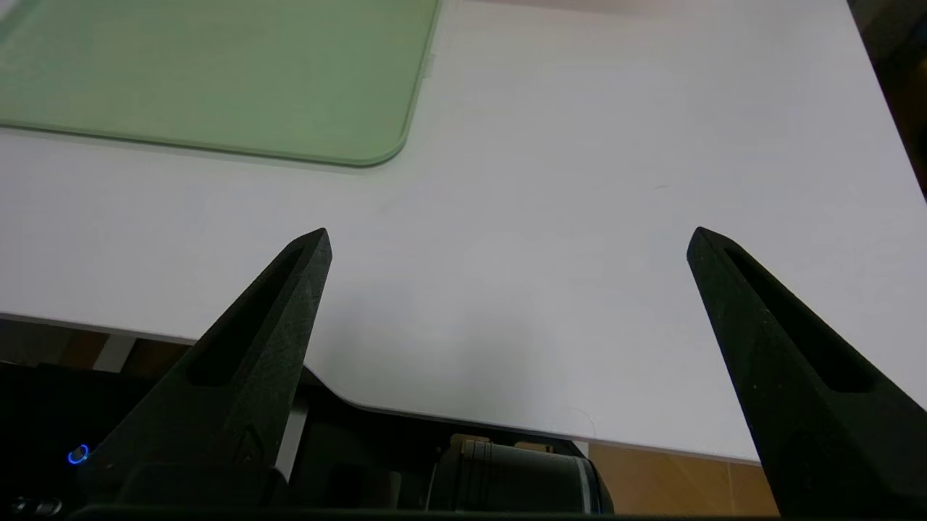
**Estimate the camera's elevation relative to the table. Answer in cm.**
28.2 centimetres

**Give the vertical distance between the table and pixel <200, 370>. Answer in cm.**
20.4 centimetres

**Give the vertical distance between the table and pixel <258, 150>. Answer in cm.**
0.0 centimetres

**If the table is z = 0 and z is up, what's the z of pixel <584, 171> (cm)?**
0.0 centimetres

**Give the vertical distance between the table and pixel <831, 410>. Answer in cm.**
21.1 centimetres

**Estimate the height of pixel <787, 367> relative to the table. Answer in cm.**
20.4 centimetres

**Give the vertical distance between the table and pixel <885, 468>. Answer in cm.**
21.6 centimetres

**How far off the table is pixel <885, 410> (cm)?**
21.1 centimetres

